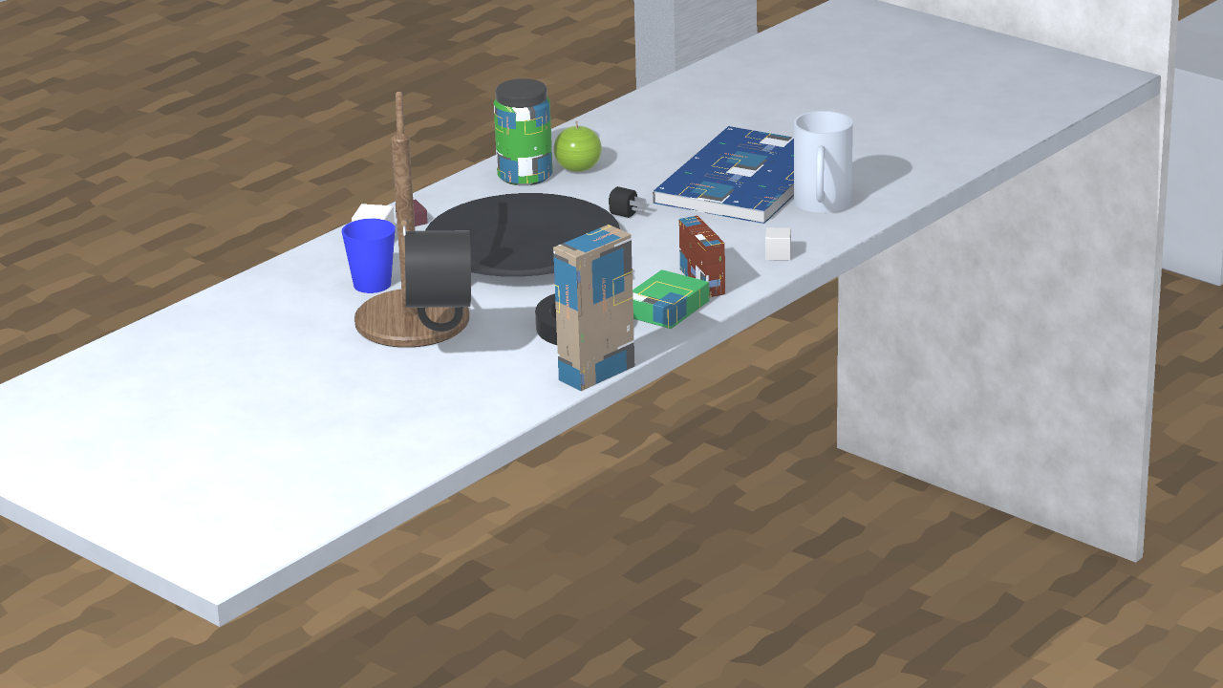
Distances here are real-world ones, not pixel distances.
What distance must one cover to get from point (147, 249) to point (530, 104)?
1.991m

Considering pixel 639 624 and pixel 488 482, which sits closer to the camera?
pixel 639 624

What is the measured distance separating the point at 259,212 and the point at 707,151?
2045 millimetres

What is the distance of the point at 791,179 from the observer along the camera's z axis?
3.844 m

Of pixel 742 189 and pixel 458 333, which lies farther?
pixel 742 189

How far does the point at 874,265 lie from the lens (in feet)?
15.362

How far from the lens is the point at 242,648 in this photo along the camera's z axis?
4.396 m

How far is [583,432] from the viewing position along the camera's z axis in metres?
4.963

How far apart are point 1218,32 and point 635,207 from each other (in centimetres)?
201.3

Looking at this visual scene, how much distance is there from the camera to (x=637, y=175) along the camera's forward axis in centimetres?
391.4

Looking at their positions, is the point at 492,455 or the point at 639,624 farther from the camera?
the point at 639,624

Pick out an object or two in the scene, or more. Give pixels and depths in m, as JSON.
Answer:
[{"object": "cup", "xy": [370, 253], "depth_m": 3.584}, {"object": "box", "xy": [702, 254], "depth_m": 3.561}]

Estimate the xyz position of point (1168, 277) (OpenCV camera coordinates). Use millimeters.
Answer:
(1037, -124, 5430)

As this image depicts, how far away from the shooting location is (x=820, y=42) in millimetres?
4326

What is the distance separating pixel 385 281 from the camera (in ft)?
11.867

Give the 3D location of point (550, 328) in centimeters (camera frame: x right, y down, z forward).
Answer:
(-7.2, -1.9, 347.3)

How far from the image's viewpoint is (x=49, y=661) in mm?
4378

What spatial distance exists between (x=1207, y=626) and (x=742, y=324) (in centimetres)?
118.7
